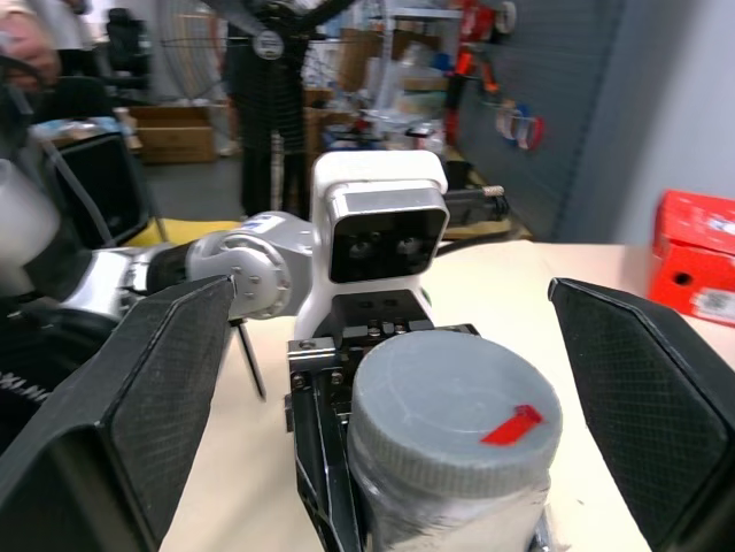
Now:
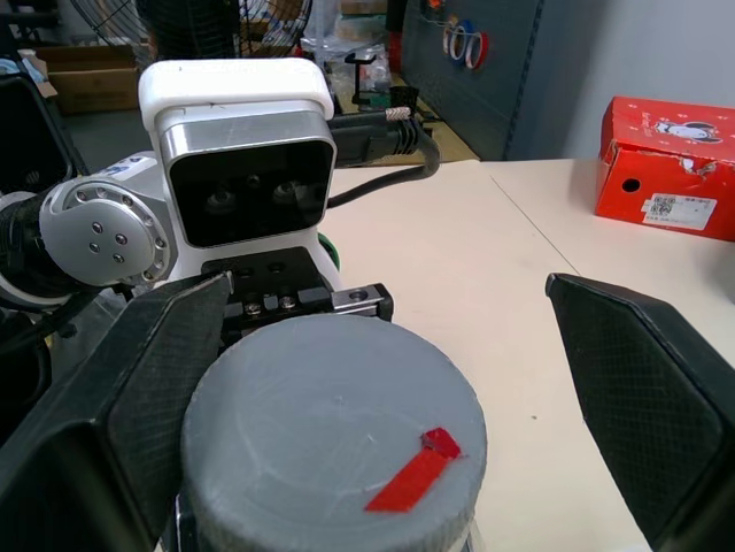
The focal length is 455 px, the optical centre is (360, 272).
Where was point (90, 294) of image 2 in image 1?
hidden
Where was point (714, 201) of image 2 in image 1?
out of view
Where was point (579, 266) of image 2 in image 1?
hidden
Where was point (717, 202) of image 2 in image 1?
out of view
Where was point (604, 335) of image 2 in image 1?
on the gripper
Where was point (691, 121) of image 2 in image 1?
out of view
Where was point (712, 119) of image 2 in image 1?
out of view
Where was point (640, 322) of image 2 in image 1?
on the gripper
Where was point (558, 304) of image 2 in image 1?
on the gripper
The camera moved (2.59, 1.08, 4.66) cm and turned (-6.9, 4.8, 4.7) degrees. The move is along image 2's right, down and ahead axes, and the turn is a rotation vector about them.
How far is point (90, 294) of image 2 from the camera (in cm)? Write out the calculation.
Same point in image 1: hidden, so can't triangulate
Depth ~ 27.4 cm
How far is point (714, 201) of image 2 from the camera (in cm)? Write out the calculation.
Same point in image 1: out of view, so can't triangulate
Depth ~ 49.0 cm
